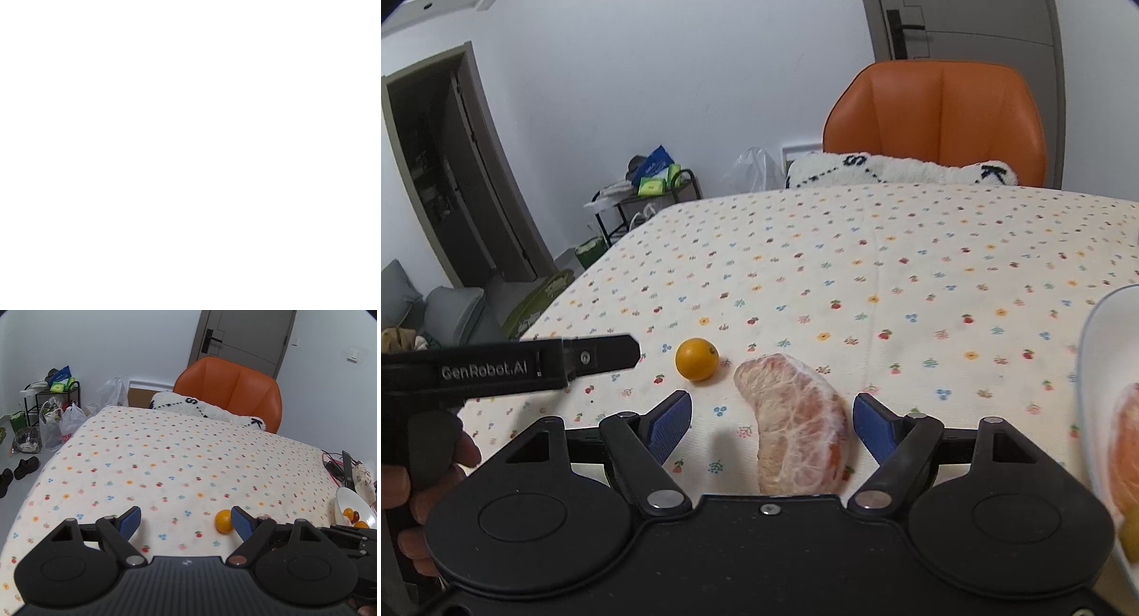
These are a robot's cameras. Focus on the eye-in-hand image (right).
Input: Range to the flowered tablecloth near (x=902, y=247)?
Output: I'd say 27.3 cm.
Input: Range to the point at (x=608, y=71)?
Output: I'd say 145.6 cm.
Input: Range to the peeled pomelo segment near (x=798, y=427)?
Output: I'd say 14.5 cm.
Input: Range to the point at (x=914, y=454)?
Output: I'd say 7.2 cm.
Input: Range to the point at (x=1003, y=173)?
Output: I'd say 46.0 cm.
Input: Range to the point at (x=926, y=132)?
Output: I'd say 60.9 cm.
